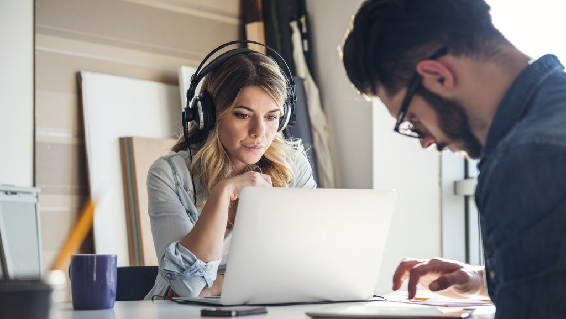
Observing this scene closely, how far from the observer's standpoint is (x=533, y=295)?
64cm

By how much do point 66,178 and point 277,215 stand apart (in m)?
2.21

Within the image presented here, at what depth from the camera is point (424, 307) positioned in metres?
1.05

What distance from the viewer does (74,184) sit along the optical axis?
300 cm

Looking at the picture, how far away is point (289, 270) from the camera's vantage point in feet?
3.63

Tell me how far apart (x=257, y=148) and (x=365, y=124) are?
60.0 inches

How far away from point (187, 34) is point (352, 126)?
3.94 feet

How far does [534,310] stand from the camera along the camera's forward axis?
642mm

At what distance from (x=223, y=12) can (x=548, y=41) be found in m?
2.08

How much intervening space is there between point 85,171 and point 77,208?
0.20 metres

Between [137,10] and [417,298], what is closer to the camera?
[417,298]

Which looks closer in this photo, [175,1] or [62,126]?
[62,126]

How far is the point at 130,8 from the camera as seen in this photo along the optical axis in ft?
10.9

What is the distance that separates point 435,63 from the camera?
2.79ft

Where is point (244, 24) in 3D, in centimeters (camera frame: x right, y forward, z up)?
(-26, 380, 91)

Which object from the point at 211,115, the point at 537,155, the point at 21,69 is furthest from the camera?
the point at 21,69

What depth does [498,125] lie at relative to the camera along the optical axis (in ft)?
2.62

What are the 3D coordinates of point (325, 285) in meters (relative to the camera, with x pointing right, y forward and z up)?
(0.09, 1.16, -0.26)

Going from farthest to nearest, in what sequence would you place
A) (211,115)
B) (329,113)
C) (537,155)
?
1. (329,113)
2. (211,115)
3. (537,155)

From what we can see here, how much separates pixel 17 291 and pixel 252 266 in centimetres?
52

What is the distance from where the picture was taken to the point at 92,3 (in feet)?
10.5

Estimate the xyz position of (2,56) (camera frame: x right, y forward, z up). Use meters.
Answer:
(-1.42, 2.86, 0.52)

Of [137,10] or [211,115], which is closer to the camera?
[211,115]
